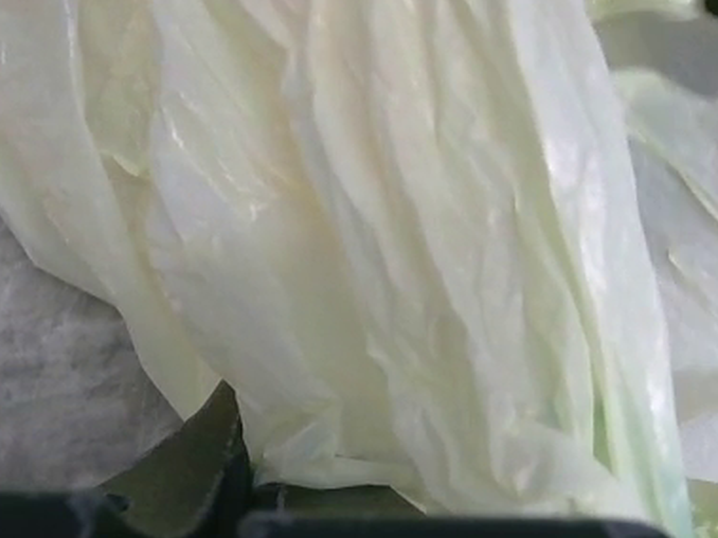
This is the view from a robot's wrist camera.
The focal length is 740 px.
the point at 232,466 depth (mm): 90
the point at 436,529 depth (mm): 35
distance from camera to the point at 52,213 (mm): 202
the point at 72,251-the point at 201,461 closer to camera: point at 201,461
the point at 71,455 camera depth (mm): 227
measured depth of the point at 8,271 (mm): 217
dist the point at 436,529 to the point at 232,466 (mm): 60
